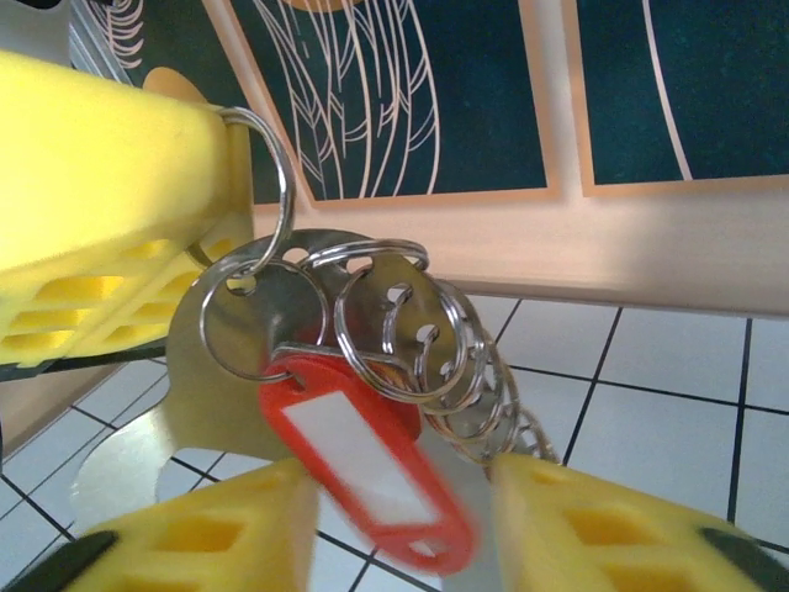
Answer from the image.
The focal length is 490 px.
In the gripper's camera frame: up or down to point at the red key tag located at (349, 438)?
Up, as the camera sees it.
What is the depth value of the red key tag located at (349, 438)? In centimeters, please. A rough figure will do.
Around 8 cm.
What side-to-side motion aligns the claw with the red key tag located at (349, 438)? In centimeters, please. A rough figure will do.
Estimate: 1 cm to the left.
